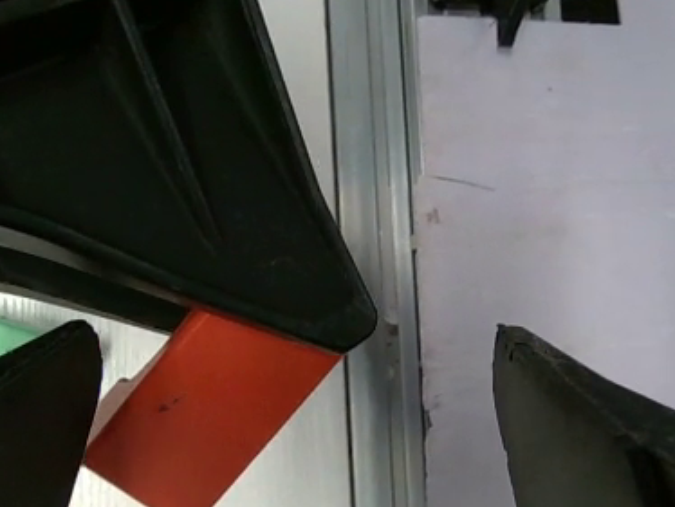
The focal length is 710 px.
- How far is the rail seen at (x=369, y=92) from where the picture was taken?
- 390mm from the camera.
- Which sits in front relative to the camera, the spot at (x=35, y=258) or the spot at (x=583, y=282)?
- The spot at (x=35, y=258) is closer to the camera.
- Measure the straight-line distance from the rail seen at (x=369, y=92) to the spot at (x=376, y=215).
- About 68mm, straight-line.
- What is the depth value of the spot at (x=376, y=215)?
- Close to 386mm.
- which is nearer, the spot at (x=589, y=392) or the spot at (x=154, y=421)
- The spot at (x=589, y=392) is closest.
- I need to know which of the spot at (x=172, y=396) and the spot at (x=27, y=147) is farther from the camera.
- The spot at (x=172, y=396), it's more distant.
